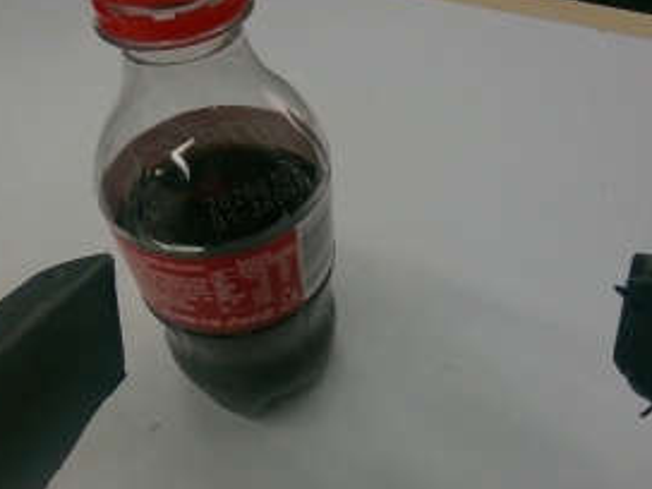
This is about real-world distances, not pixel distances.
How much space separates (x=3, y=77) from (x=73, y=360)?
397 mm

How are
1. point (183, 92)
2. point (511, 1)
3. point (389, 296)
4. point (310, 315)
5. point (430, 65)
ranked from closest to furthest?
point (183, 92), point (310, 315), point (389, 296), point (430, 65), point (511, 1)

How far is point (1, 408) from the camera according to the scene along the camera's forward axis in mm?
61

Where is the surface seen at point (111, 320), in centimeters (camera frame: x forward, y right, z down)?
(8.5, -3.5, 1.2)

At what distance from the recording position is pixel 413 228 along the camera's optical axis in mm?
263

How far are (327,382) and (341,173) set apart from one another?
0.419 feet

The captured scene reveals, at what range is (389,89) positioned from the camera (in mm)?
350

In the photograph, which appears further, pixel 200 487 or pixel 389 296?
pixel 389 296

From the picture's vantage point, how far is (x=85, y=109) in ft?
1.145

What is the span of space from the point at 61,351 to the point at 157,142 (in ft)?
0.236

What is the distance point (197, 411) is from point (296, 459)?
0.043 meters

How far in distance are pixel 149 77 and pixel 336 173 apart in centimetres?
17.6

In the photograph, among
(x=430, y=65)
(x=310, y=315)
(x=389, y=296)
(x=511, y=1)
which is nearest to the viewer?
(x=310, y=315)

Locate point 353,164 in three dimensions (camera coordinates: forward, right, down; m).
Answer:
(0.298, 0.016, -0.046)

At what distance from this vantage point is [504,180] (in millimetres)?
284

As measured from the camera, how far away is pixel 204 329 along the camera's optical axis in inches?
6.13

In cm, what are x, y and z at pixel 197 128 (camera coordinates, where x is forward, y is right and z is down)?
(13.0, -3.2, -2.9)

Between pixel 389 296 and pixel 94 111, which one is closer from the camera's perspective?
pixel 389 296

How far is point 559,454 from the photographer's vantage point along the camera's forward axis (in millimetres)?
186

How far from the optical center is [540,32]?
0.399 meters

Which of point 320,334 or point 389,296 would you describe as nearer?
point 320,334

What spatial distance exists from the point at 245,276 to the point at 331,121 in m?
0.207

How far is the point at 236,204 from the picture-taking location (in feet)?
0.433
